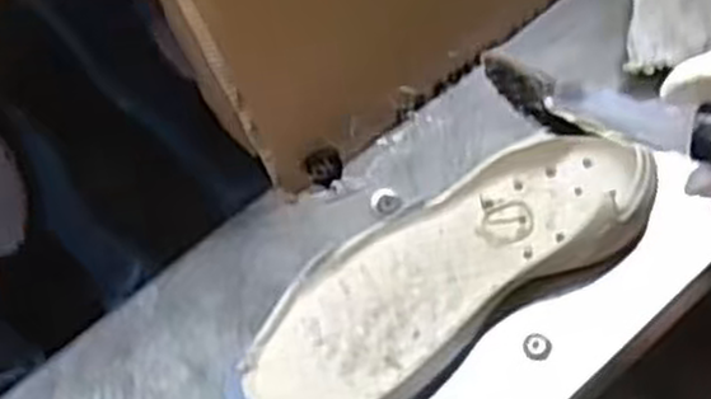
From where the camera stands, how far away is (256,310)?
63.9 centimetres

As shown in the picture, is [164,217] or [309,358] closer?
[309,358]

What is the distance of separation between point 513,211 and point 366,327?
0.11m

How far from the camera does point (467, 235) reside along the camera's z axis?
616 millimetres

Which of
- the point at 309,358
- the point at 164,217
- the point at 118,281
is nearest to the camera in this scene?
the point at 309,358

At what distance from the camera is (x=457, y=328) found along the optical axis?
583 millimetres

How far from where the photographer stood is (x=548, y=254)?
592mm

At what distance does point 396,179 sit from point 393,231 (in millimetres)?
53

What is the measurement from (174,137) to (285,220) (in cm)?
12.9

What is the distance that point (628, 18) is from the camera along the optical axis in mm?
689

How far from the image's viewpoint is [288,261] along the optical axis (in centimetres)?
65.5

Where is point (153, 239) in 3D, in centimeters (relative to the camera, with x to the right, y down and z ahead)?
(-15.5, 3.3, 83.2)

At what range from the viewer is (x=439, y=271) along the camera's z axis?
609 mm

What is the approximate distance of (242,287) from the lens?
65.1cm

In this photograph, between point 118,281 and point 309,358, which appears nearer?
point 309,358

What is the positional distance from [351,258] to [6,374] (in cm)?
24.0

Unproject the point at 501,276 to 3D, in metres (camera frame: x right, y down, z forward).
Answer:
(0.087, 0.046, 0.598)

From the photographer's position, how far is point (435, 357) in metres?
0.58

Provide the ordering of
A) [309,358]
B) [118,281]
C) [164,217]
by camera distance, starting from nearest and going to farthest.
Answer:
[309,358]
[118,281]
[164,217]

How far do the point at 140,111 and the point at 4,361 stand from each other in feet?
0.63

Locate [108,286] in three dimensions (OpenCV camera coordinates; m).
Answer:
(-0.166, 0.061, 0.728)

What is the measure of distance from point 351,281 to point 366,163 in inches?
3.63
